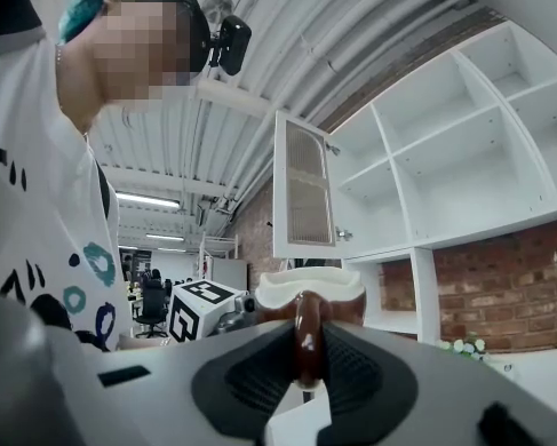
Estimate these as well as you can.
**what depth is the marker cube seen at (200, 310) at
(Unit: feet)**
~0.5 ft

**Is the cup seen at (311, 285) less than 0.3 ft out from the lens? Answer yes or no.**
No

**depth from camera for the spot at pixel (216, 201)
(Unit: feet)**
~12.0 ft

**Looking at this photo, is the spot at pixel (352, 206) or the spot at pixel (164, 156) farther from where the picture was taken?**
The spot at pixel (164, 156)

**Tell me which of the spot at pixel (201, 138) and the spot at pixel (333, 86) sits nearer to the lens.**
The spot at pixel (333, 86)

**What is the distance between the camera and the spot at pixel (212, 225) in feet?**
~13.8 ft

